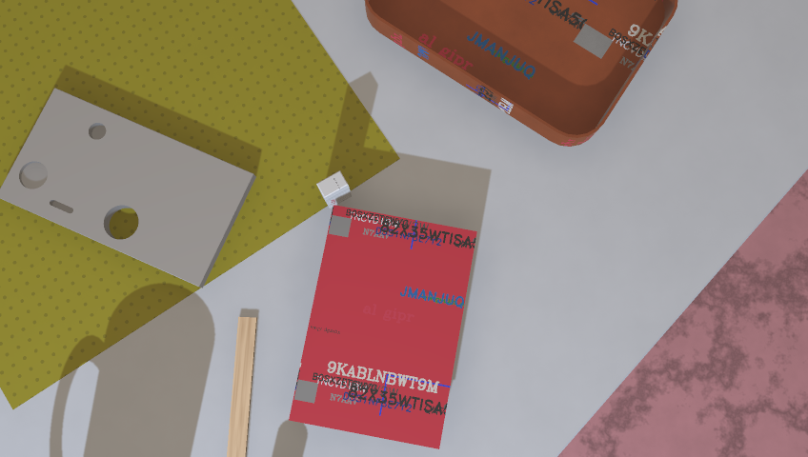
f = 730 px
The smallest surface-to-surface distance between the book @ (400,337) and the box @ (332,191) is 0.004 m.
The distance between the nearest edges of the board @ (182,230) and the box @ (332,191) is 0.063 m.
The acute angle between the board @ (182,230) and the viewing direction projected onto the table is 70 degrees.
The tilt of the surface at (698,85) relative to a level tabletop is 0 degrees.
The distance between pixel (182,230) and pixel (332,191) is 0.144 m.
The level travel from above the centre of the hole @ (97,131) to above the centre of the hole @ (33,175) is 0.068 m.
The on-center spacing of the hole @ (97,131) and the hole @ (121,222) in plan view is 0.088 m.
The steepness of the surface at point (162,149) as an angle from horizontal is 0 degrees.
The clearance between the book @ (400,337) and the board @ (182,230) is 0.080 m.
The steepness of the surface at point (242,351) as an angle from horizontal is 0 degrees.
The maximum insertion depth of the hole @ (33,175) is 0.004 m.
